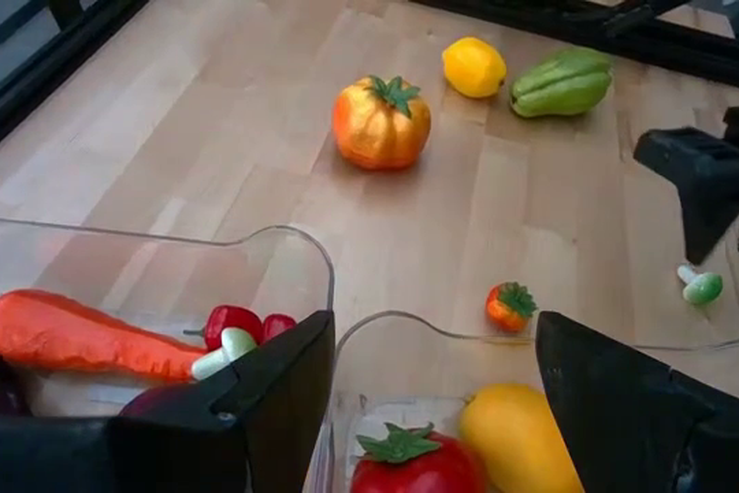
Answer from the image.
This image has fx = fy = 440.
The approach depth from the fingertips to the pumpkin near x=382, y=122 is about 0.258 m.
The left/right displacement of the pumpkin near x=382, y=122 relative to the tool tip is 0.025 m to the left.
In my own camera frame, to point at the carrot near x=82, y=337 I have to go down.
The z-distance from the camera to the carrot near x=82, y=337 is 0.247 m.
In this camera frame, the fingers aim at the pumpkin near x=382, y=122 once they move up.
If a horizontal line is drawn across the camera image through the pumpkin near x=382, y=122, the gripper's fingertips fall below it.
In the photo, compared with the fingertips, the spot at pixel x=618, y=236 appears higher.
